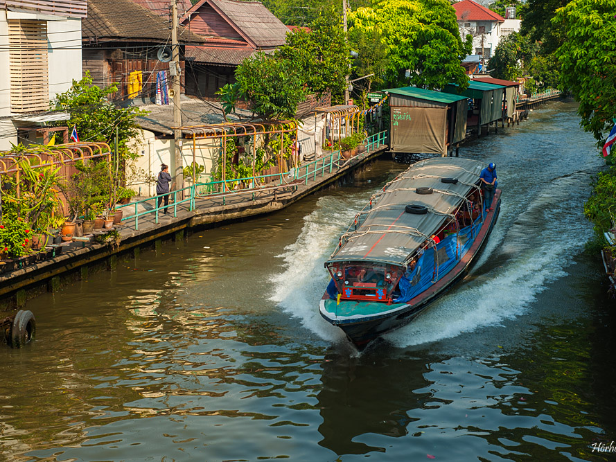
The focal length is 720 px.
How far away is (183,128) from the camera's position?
27.1 metres

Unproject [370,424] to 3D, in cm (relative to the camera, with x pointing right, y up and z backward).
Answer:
(118, -366, -1357)

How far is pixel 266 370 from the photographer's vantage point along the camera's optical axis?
15.7m

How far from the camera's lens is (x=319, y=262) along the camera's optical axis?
2293 cm

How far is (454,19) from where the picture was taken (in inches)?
2022

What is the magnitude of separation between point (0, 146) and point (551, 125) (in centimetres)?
4909

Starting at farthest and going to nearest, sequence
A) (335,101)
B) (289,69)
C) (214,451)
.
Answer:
(335,101)
(289,69)
(214,451)

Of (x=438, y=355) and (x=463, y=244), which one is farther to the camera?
(x=463, y=244)

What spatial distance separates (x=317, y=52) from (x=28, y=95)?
17833 millimetres

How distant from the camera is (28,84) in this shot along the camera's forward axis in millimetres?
24241

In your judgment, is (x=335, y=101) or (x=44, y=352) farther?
(x=335, y=101)

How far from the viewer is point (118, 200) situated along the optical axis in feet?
77.8

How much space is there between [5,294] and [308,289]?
8070mm

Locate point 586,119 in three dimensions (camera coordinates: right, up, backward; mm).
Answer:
(11125, 4457, -28838)

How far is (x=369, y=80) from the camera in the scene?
4635cm

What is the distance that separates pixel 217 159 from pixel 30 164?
34.5 ft

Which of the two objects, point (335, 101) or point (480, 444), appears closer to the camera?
point (480, 444)

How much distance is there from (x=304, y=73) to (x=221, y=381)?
2492 cm

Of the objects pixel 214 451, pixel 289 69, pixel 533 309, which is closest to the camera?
pixel 214 451

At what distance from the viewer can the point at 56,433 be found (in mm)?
12766

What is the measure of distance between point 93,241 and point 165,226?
3.21 metres

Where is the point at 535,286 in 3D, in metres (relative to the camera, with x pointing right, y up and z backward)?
(6.59, -1.61, -20.92)

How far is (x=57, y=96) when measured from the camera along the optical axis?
973 inches
